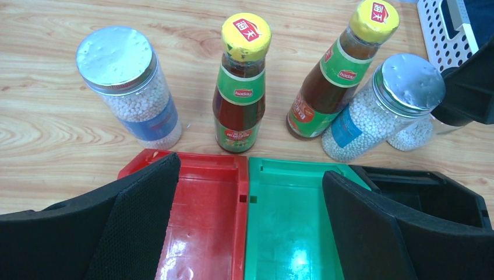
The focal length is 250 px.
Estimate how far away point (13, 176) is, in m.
0.293
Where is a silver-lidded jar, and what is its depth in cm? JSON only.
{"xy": [119, 68], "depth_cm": 18.8}
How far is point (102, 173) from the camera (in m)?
0.304
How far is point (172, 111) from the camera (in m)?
0.273
